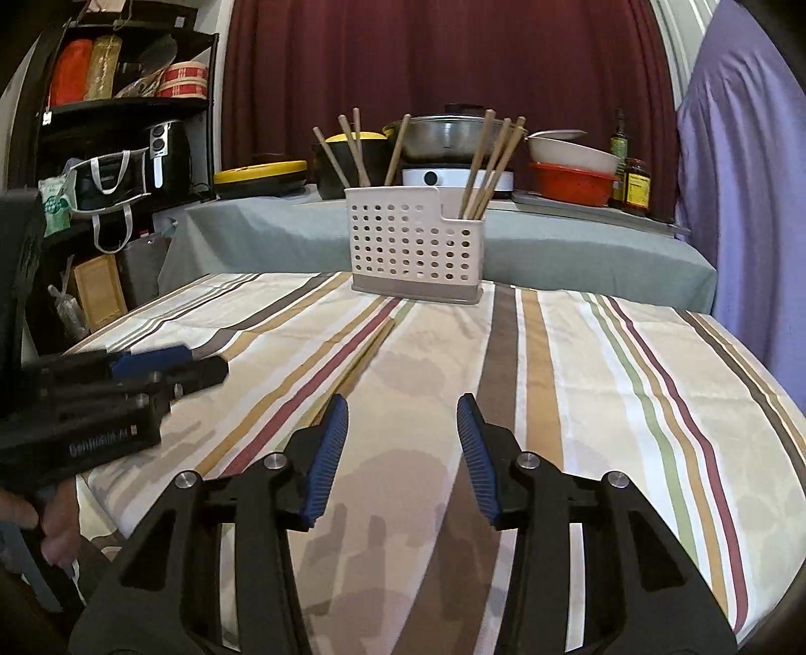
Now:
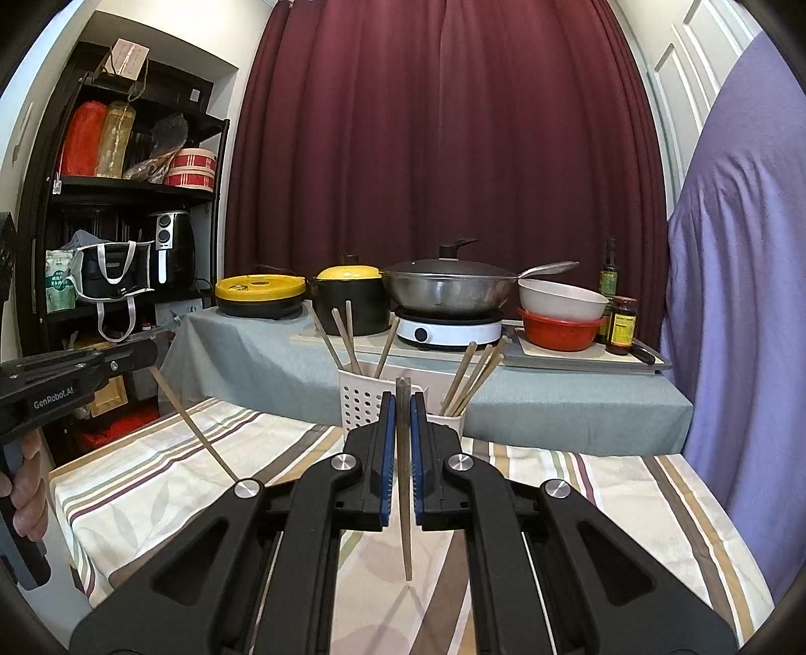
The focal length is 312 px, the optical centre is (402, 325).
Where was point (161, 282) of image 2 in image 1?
[158, 187]
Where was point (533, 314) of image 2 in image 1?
[545, 164]
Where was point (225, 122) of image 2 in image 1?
[215, 36]
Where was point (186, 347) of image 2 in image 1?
[185, 240]
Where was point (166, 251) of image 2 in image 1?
[162, 157]
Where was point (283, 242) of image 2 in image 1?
[281, 136]
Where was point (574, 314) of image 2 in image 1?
[587, 164]
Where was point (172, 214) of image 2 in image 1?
[165, 124]
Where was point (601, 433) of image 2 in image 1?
[628, 282]
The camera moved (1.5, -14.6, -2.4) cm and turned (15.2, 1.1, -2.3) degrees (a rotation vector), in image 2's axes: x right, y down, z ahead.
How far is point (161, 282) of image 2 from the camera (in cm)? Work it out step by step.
Same point in image 1: (158, 187)
Lens distortion: too large to triangulate
Depth ≈ 82.8 cm
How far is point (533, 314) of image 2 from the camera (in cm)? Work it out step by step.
Same point in image 1: (545, 164)
Lens distortion: too large to triangulate
Depth ≈ 63.3 cm
